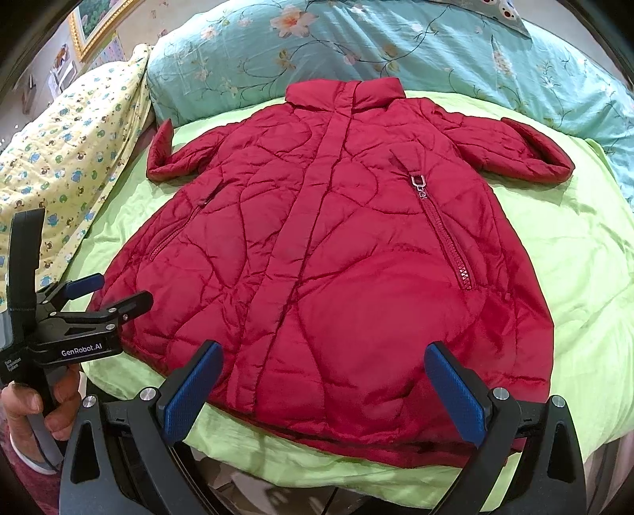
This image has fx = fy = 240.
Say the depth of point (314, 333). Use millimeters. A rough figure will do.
About 186 millimetres from the camera.
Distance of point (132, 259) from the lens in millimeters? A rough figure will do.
Point (132, 259) sits about 273 millimetres away.
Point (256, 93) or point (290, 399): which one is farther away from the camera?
Point (256, 93) is farther.
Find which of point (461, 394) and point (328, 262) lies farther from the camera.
I'd go with point (328, 262).
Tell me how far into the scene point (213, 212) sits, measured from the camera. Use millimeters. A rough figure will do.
Approximately 315 millimetres.
